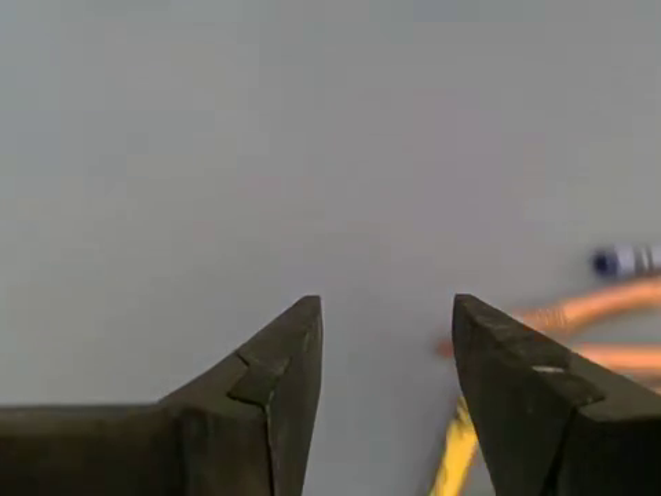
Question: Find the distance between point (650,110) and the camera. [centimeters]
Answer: 15.8 cm

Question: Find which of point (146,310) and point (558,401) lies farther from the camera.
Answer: point (146,310)

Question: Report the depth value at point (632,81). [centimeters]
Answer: 16.0 cm

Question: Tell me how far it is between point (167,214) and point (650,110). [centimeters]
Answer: 17.5 cm

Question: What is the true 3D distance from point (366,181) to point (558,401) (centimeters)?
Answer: 10.4 cm

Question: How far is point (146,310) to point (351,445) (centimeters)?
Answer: 7.8 cm

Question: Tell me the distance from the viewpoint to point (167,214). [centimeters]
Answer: 15.2 cm

